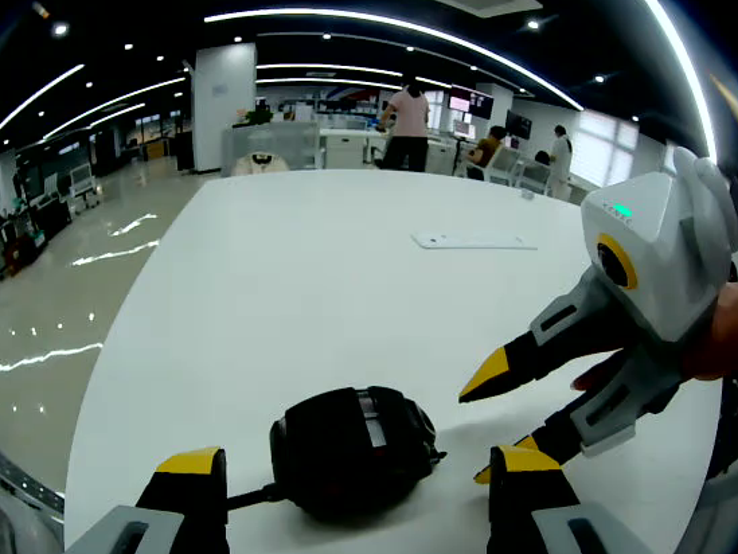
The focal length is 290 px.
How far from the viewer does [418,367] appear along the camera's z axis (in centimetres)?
24.8

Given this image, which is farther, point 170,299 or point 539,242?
point 539,242

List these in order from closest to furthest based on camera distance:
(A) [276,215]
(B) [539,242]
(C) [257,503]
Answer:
1. (C) [257,503]
2. (A) [276,215]
3. (B) [539,242]

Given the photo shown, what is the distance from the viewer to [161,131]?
4.187 meters

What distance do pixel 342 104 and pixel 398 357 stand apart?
6519 millimetres

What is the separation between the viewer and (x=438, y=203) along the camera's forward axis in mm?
684

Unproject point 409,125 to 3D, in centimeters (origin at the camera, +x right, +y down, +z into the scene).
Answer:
(42.0, -162.9, 273.4)

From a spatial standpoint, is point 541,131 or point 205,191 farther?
point 541,131

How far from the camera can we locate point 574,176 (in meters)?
4.627

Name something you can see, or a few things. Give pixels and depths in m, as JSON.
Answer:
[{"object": "tape measure", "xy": [356, 448], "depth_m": 0.105}]

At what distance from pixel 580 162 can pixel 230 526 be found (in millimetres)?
6962

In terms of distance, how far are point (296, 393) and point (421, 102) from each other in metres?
3.206

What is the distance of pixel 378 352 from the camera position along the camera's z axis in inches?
10.19

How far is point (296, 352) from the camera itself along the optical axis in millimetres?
248

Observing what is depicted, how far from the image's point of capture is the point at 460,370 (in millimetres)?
248

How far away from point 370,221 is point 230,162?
1247mm

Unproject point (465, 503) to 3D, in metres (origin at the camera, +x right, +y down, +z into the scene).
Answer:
(0.068, 0.153, 0.142)

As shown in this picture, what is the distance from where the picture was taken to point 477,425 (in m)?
0.198
